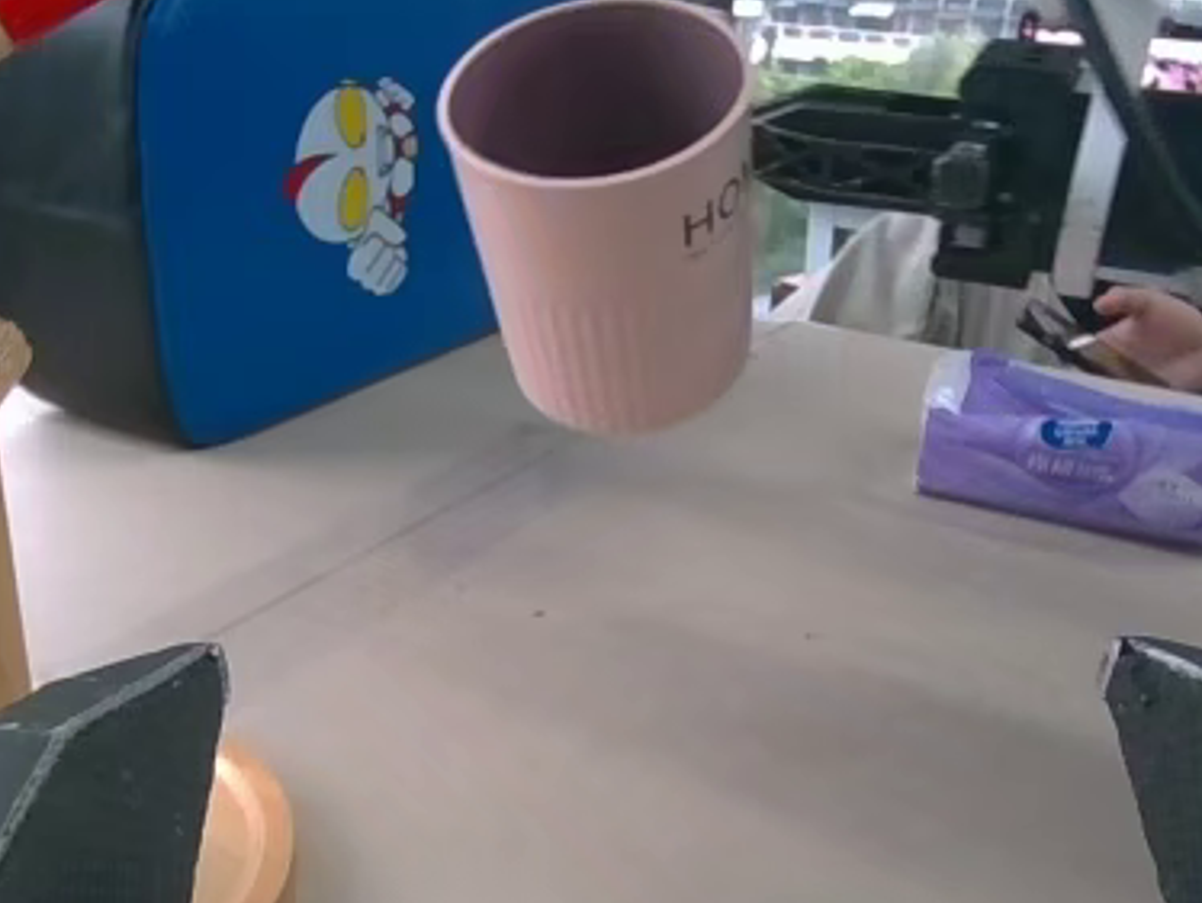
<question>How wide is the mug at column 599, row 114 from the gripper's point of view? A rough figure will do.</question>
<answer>7 cm</answer>
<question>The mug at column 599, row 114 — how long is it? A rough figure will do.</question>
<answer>11 cm</answer>
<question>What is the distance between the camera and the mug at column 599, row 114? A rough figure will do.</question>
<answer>32 cm</answer>
